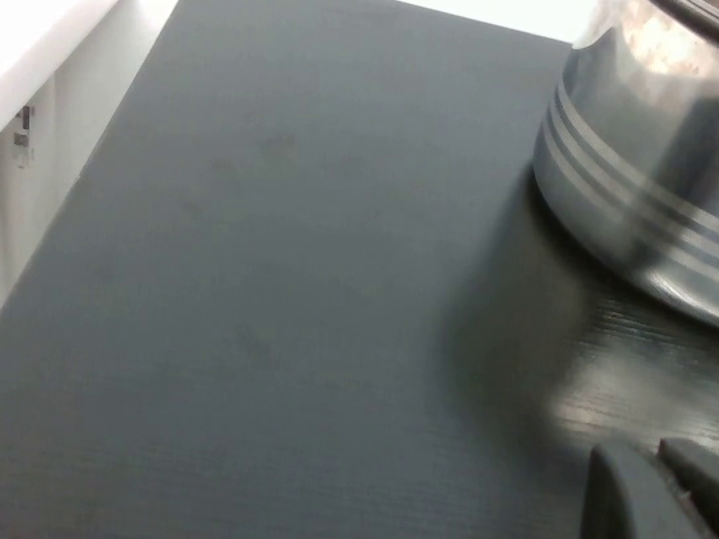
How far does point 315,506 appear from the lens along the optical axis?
242 mm

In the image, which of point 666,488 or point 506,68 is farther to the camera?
point 506,68

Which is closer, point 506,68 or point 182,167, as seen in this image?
point 182,167

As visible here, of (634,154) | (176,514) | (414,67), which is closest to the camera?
(176,514)

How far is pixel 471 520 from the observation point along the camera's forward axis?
0.825 ft

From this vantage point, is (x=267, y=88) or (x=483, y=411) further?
(x=267, y=88)

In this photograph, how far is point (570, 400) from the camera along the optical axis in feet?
0.998

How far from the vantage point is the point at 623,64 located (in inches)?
13.88

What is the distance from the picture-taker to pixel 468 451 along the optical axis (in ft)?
0.895

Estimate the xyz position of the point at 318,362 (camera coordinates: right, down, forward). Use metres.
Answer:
(-0.015, 0.033, 0.288)

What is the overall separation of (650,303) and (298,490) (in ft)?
0.658

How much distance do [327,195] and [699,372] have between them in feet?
0.578

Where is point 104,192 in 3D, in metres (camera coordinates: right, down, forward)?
(-0.106, -0.032, 0.336)

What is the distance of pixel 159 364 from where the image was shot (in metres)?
0.270

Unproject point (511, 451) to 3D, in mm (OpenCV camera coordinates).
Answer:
(52, 63, 277)

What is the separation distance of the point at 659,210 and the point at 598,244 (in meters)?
0.035

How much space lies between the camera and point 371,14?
0.560 m

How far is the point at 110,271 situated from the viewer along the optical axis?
30.0 centimetres

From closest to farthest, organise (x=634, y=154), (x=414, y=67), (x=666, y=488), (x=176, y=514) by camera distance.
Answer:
(x=666, y=488), (x=176, y=514), (x=634, y=154), (x=414, y=67)

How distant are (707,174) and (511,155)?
0.129m

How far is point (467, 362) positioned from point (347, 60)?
0.824 feet

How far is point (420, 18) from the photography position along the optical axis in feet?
1.882

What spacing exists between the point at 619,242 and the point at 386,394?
0.147m
